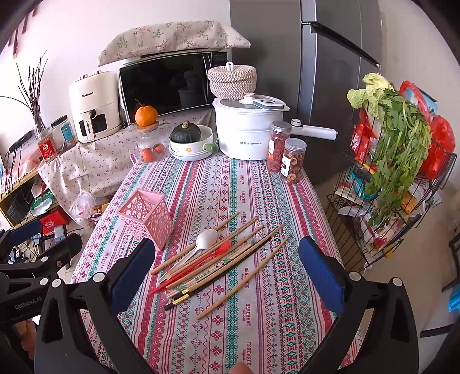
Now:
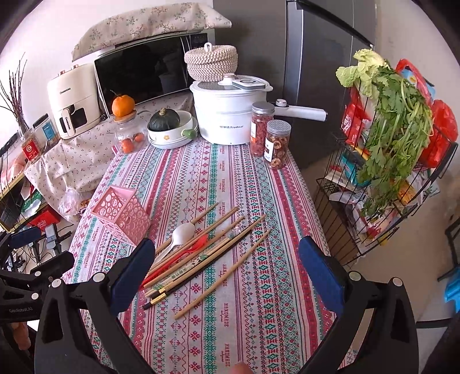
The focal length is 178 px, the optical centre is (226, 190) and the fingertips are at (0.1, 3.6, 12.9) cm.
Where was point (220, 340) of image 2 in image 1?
[242, 339]
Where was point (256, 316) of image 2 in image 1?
[276, 314]
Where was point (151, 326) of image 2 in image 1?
[171, 327]
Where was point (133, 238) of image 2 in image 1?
[157, 241]
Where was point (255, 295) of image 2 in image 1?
[275, 295]
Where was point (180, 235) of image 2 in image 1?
[204, 241]
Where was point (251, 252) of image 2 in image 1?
[271, 257]
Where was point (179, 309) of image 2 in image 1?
[202, 309]
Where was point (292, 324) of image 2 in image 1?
[310, 322]
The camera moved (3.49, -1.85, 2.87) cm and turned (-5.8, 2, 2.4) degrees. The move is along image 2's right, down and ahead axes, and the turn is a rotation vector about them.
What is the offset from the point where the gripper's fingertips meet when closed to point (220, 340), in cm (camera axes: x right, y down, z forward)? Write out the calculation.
Match in image 1: (242, 339)
Lens distortion: too large to triangulate
Estimated depth ≈ 19.4 cm
Right of the camera ≈ -1.0 cm
Down from the camera ≈ 22.6 cm
Offset = (right, down, depth) - fingertips = (-1.0, 22.6, 19.4) - (0.1, 3.6, 12.9) = (-1.1, 19.0, 6.5) cm
Between the fingers? no
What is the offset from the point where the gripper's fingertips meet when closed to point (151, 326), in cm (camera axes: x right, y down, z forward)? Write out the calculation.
Match in image 1: (171, 327)
Lens distortion: too large to triangulate
Estimated depth ≈ 20.8 cm
Right of the camera ≈ -12.5 cm
Down from the camera ≈ 22.7 cm
Offset = (right, down, depth) - fingertips = (-12.5, 22.7, 20.8) - (0.1, 3.6, 12.9) = (-12.6, 19.1, 7.9) cm
Between the fingers? no
